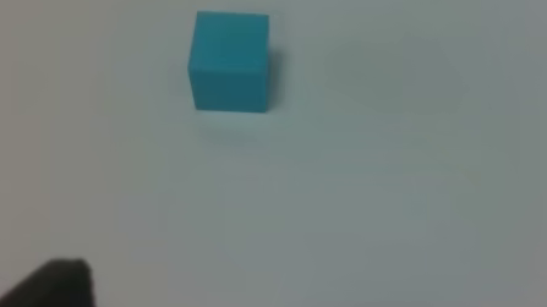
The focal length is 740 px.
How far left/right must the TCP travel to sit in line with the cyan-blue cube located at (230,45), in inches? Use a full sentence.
The side-to-side move that centers the gripper on the cyan-blue cube located at (230,45) is 1.8 inches to the left.
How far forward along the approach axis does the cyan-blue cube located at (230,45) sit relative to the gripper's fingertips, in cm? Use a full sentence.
Along the tool axis, the cyan-blue cube located at (230,45) sits beyond the tool tip by 28.0 centimeters.
